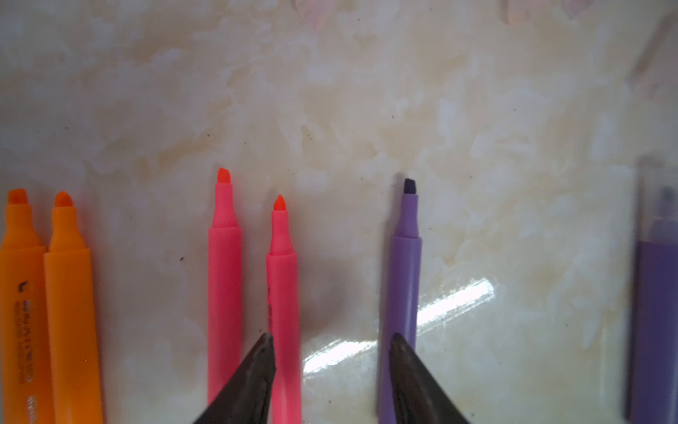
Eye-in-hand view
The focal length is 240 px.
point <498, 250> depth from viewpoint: 126 millimeters.
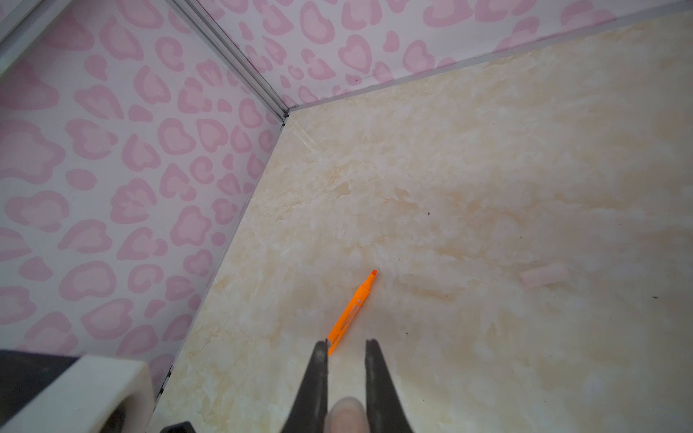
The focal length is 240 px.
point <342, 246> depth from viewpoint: 380 millimeters.
